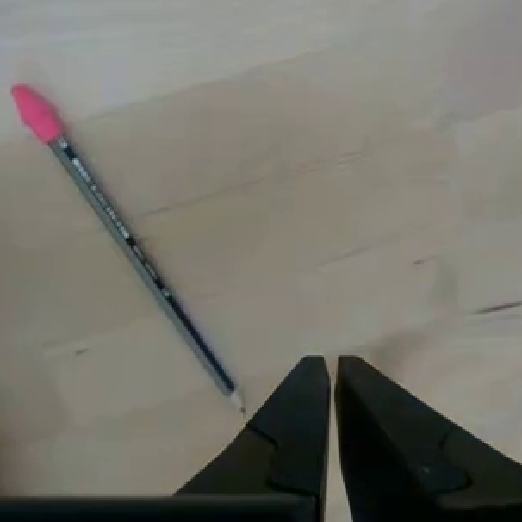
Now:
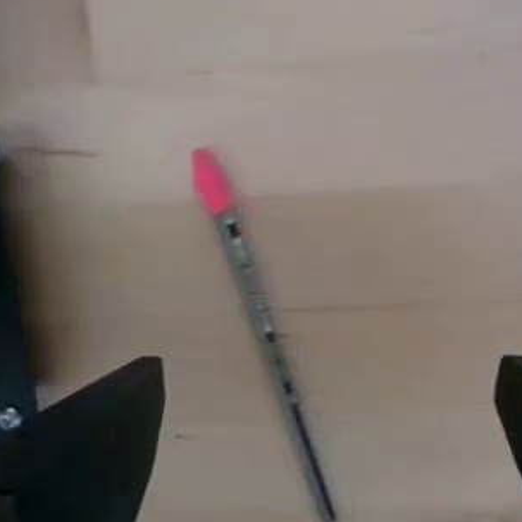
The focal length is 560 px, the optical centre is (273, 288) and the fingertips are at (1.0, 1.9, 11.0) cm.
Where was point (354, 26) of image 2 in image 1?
out of view
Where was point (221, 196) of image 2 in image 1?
[51, 124]
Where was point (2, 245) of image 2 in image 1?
out of view
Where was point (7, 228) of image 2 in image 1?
out of view
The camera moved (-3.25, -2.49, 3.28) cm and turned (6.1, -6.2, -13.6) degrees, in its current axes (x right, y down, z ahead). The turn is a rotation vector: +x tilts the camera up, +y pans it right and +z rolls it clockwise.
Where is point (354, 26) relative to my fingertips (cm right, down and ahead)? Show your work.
Same point in image 1: out of view, so can't triangulate
Estimated depth ≈ 20.5 cm
Right of the camera = (x − centre x) × depth ÷ focal length = (354 − 273) × 20.5 ÷ 560 = 3.0 cm
Down from the camera = (y − centre y) × depth ÷ focal length = (26 − 288) × 20.5 ÷ 560 = -9.6 cm
Offset = (right, down, depth) − fingertips = (3.0, -9.6, 20.5) − (1.0, 1.9, 11.0) = (2.0, -11.5, 9.5) cm
If I closed now, would that point be between the fingertips? no
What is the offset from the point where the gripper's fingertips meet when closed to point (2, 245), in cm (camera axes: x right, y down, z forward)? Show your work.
Same point in image 1: out of view, so can't triangulate
Estimated depth ≈ 20.5 cm
Right of the camera = (x − centre x) × depth ÷ focal length = (2 − 273) × 20.5 ÷ 560 = -9.9 cm
Down from the camera = (y − centre y) × depth ÷ focal length = (245 − 288) × 20.5 ÷ 560 = -1.6 cm
Offset = (right, down, depth) − fingertips = (-9.9, -1.6, 20.5) − (1.0, 1.9, 11.0) = (-10.9, -3.5, 9.5) cm
If I closed now, would that point be between the fingertips? no
